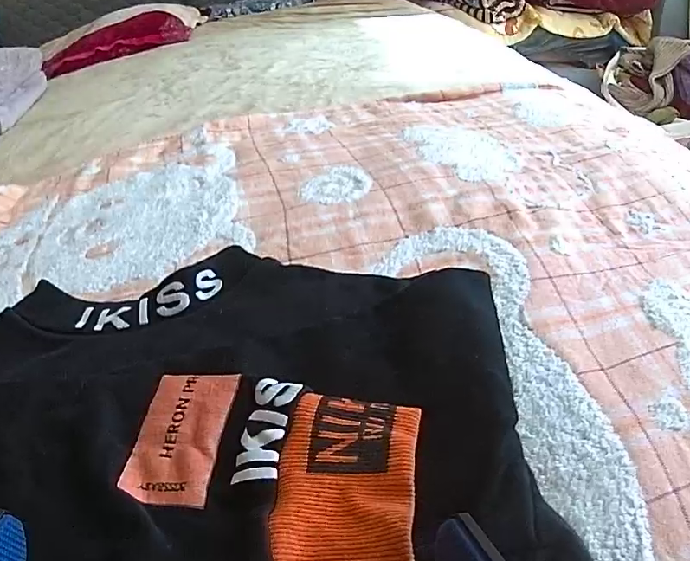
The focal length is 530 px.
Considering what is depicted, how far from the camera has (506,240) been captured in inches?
13.70

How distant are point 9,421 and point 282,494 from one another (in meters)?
0.151

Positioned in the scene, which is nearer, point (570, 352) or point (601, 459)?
point (601, 459)

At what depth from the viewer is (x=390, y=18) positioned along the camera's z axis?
3.730 feet

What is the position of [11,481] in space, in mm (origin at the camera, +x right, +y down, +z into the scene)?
(-147, 87, 191)

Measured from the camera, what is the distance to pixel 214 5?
170.0 cm

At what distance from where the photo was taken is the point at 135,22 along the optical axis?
133.1 centimetres

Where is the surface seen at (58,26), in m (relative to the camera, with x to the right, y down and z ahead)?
(-0.981, -1.001, 1.612)

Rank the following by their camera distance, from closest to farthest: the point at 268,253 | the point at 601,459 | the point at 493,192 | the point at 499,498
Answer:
the point at 499,498
the point at 601,459
the point at 268,253
the point at 493,192

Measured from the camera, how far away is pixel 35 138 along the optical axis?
0.772m

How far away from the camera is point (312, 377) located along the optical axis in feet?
0.812

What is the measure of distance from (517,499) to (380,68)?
72.0 centimetres

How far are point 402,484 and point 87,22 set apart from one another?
79.37 inches

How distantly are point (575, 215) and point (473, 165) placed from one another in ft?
0.353

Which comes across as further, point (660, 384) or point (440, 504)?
point (660, 384)

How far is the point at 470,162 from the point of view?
1.492ft

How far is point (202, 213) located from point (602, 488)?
1.142 feet

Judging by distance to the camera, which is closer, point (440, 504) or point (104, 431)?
point (440, 504)

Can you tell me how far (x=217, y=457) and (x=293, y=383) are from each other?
54mm

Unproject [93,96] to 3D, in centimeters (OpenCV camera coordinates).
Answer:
(-48.1, -39.3, 94.8)

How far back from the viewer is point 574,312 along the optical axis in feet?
0.937

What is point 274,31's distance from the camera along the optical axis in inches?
46.08

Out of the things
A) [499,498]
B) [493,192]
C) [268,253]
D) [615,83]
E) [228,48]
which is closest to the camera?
[499,498]
